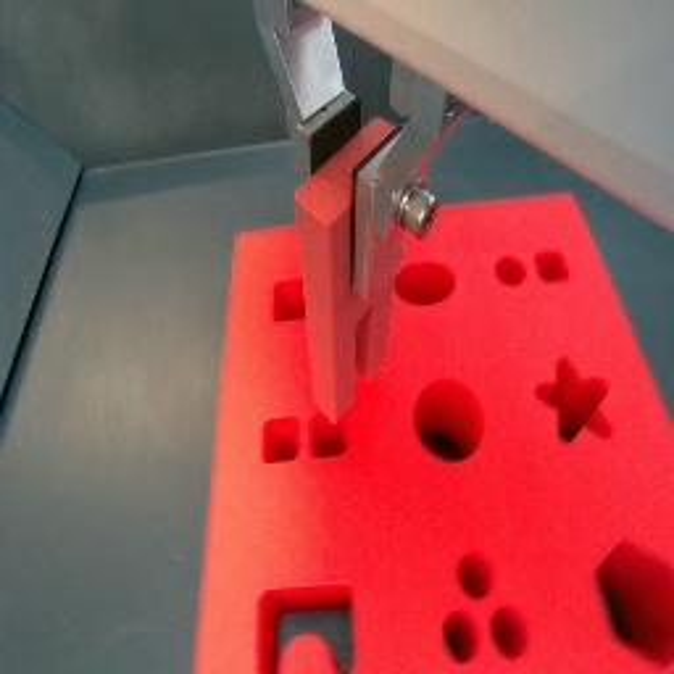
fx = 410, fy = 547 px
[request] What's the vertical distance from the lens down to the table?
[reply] 0.247 m.
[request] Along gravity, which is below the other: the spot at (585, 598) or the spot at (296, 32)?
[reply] The spot at (585, 598).
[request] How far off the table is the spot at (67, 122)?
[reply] 0.035 m.
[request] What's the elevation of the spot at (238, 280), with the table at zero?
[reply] 0.049 m.
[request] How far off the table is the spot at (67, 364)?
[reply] 0.000 m.
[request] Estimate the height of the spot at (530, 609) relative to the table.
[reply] 0.051 m.
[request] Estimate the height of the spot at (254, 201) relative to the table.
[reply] 0.000 m.
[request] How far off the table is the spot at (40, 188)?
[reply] 0.021 m.
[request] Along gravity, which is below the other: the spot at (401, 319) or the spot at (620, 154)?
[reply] The spot at (401, 319).
